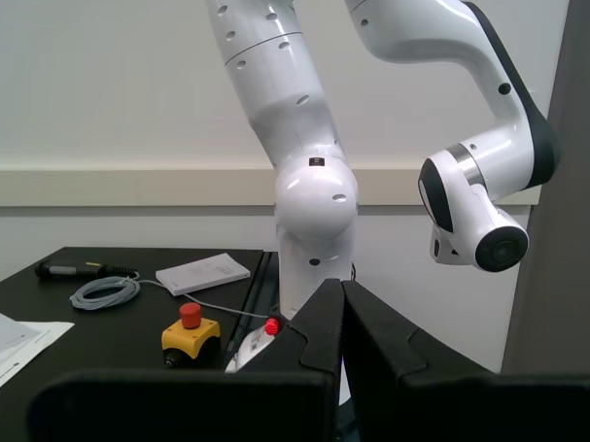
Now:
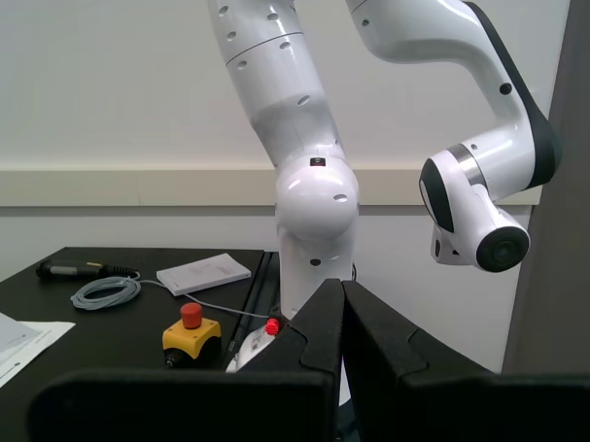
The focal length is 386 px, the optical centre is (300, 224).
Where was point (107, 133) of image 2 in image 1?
[85, 147]
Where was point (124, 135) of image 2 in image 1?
[103, 148]
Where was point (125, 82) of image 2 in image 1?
[101, 93]
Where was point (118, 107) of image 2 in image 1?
[94, 120]
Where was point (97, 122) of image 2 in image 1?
[74, 137]
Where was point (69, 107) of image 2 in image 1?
[44, 123]
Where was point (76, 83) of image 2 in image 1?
[50, 97]
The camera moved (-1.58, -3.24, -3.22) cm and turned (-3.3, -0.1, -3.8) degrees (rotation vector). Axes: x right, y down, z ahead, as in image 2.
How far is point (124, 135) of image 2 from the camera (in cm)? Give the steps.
Match in image 1: (103, 148)
Lens distortion: small
Without the rotation = (103, 148) rotated by (3.3, 0.1, 3.8) degrees = (107, 112)
Parallax in y = 112 - 135 = -23 px
Pixels from centre = 112 - 224 = -112 px
Depth = (focal length * move down - pixels from centre * move ahead) / parallax = (386 * (-3.24) - (-112) * (-3.22)) / (-23) = (-1250.64 - 360.64) / (-23) = -1611.28 / (-23) = 70.1 cm
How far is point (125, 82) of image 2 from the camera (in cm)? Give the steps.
Match in image 1: (101, 93)
Lens distortion: small
Without the rotation = (101, 93) rotated by (3.3, 0.1, 3.8) degrees = (107, 55)
Parallax in y = 55 - 82 = -27 px
Pixels from centre = 55 - 224 = -169 px
Depth = (focal length * move down - pixels from centre * move ahead) / parallax = (386 * (-3.24) - (-169) * (-3.22)) / (-27) = (-1250.64 - 544.18) / (-27) = -1794.82 / (-27) = 66.5 cm
